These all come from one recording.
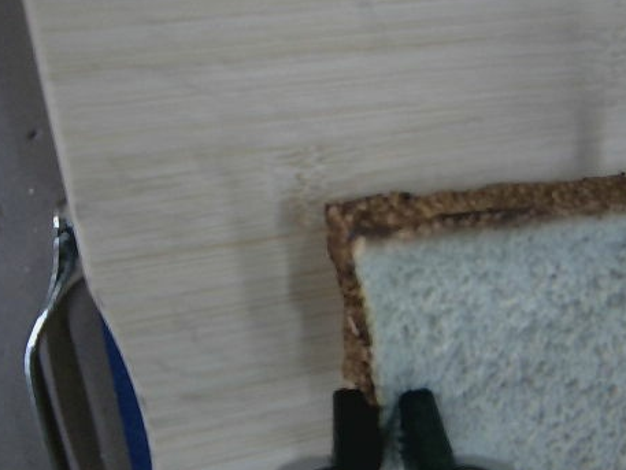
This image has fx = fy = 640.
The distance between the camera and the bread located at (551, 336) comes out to 152 millimeters.
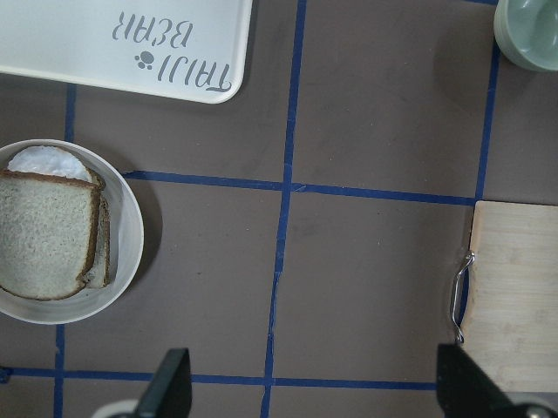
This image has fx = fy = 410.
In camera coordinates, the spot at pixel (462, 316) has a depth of 507 millimeters.
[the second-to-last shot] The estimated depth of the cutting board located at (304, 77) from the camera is 133 millimeters.
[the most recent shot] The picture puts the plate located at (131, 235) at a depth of 448 millimeters.
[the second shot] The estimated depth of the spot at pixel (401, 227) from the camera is 489 millimeters.
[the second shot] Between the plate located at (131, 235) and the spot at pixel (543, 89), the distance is 515 millimeters.
